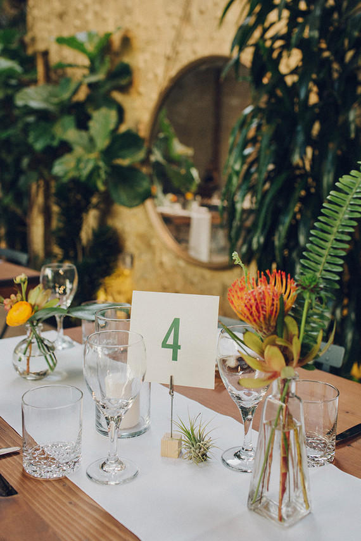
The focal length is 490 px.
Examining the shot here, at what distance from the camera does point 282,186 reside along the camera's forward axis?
2.19 metres

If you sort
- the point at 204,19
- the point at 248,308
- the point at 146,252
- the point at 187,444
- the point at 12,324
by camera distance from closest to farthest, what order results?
1. the point at 248,308
2. the point at 187,444
3. the point at 12,324
4. the point at 204,19
5. the point at 146,252

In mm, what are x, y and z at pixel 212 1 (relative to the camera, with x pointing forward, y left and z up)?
(3260, -211, 1776)

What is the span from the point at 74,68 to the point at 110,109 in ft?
2.81

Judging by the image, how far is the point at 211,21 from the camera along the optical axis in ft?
10.7

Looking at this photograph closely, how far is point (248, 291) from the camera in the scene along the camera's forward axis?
0.65 meters

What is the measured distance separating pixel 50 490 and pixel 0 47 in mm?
5115

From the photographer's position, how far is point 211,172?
346cm

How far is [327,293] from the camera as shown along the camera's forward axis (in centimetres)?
63

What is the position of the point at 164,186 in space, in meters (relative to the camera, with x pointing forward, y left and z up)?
(3.84, 0.13, 0.65)

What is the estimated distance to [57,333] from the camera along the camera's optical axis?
1463 mm

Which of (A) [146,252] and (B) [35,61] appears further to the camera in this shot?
(B) [35,61]

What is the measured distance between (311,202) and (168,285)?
1.98 meters

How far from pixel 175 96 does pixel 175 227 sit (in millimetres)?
961

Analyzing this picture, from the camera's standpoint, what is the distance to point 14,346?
1.35 m

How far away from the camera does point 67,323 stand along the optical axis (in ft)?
10.1

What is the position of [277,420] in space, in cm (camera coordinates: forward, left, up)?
(63, -12, -19)

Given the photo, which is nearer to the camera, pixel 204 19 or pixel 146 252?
pixel 204 19

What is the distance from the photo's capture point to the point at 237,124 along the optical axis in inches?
87.8

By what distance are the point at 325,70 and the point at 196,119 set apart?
1.58m

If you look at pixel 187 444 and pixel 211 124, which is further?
pixel 211 124

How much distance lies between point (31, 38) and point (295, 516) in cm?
567

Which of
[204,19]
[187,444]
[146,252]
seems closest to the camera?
[187,444]
